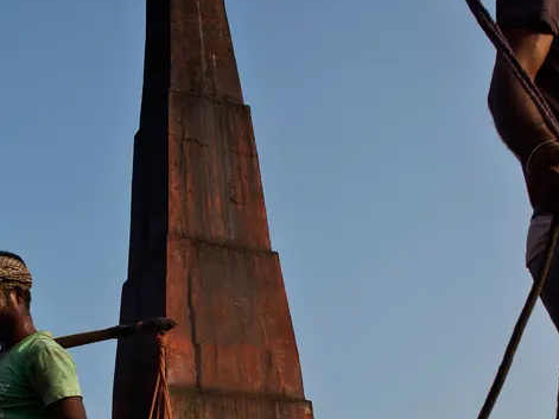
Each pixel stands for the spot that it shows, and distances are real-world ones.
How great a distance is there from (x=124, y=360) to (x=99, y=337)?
389cm

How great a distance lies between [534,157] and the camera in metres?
2.33

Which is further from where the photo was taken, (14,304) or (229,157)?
(229,157)

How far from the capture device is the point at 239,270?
9282 mm

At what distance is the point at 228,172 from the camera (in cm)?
979

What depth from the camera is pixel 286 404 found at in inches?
353

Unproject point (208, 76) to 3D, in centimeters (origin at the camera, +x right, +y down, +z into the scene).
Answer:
(-67, -123, 1027)

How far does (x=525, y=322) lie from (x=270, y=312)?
23.6 ft

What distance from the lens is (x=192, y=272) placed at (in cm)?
897

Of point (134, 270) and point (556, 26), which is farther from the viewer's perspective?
point (134, 270)

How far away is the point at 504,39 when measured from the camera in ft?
8.17

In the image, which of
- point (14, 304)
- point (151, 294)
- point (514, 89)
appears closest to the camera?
point (514, 89)

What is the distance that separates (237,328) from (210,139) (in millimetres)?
1843

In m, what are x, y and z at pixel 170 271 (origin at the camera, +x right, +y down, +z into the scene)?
(-0.89, 0.50, 8.82)

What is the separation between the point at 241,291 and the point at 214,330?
49cm

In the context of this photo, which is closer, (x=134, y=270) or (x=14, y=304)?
(x=14, y=304)

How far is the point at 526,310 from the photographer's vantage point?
2119 millimetres

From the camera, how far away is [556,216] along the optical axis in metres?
2.24

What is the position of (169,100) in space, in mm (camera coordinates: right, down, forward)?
(-994, -974, 9825)

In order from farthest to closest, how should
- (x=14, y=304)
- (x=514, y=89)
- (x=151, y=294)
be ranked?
1. (x=151, y=294)
2. (x=14, y=304)
3. (x=514, y=89)

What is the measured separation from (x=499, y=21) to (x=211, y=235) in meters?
6.66

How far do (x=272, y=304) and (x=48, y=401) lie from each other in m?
6.19

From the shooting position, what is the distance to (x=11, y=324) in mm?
3490
